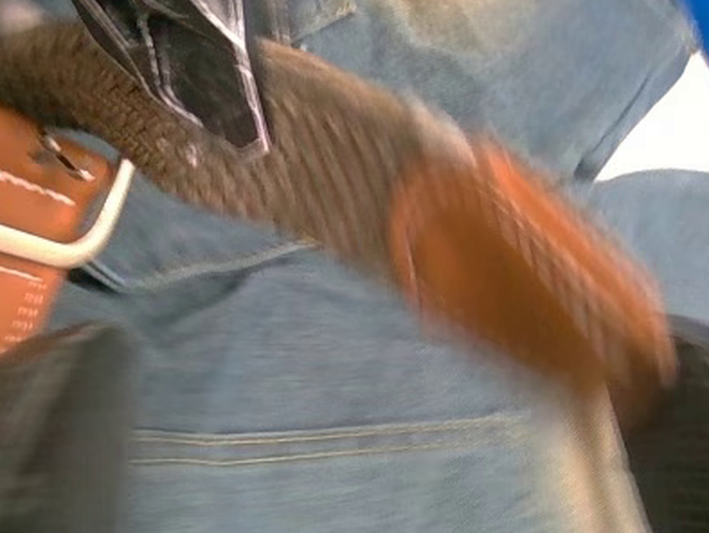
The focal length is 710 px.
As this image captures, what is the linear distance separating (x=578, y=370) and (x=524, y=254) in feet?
0.050

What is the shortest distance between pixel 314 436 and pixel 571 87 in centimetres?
24.8

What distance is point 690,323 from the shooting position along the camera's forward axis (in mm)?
85

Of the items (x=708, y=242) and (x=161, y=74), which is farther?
(x=708, y=242)

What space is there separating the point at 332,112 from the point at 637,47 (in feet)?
1.249

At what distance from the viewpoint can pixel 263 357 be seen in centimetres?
23.5

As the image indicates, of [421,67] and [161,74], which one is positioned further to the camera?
[421,67]

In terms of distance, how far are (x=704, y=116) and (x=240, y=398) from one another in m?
0.343

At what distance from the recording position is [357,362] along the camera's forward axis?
25.3 centimetres

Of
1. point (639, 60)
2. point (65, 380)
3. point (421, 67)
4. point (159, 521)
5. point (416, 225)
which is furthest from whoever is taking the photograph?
point (639, 60)

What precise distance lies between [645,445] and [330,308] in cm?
17.6

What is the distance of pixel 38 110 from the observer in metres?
0.123

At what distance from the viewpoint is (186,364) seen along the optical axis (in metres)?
0.221

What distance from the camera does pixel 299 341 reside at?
24.5 cm

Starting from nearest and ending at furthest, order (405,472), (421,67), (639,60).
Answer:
(405,472), (421,67), (639,60)

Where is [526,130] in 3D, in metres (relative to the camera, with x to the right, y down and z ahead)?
(0.083, -0.066, 0.354)

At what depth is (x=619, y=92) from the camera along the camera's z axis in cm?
40.3

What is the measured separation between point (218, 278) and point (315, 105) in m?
0.147

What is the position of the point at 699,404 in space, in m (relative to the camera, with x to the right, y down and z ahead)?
(0.037, 0.015, 0.077)

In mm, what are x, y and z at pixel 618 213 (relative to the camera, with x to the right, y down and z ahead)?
(131, -26, 364)

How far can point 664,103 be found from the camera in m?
0.420

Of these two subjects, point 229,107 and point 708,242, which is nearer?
point 229,107

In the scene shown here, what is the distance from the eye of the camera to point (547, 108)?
36.9 cm
